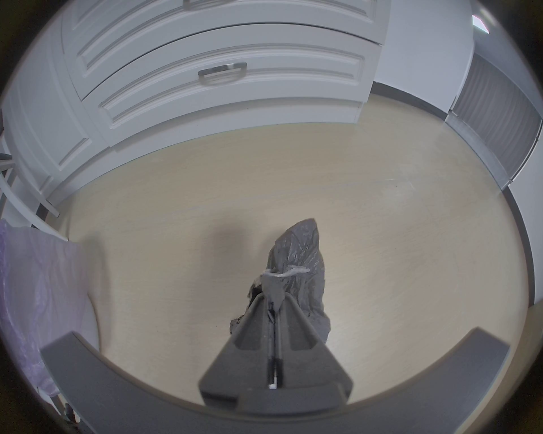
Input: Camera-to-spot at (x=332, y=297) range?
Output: The spot at (x=332, y=297) is at a depth of 16.8 cm.
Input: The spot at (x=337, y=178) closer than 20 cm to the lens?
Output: no
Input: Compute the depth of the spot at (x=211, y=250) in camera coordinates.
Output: The spot at (x=211, y=250) appears at a camera distance of 20.4 cm.
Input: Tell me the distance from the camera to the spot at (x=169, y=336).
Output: The scene depth at the spot at (x=169, y=336) is 13.9 cm.
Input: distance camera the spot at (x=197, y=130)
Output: The range from the camera to the spot at (x=197, y=130) is 34.7 cm.
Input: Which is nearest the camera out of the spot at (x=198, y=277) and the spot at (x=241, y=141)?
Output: In the depth comparison of the spot at (x=198, y=277) and the spot at (x=241, y=141), the closer one is the spot at (x=198, y=277).
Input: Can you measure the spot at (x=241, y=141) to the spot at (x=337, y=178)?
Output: The 3D distance between the spot at (x=241, y=141) and the spot at (x=337, y=178) comes to 24.9 cm.
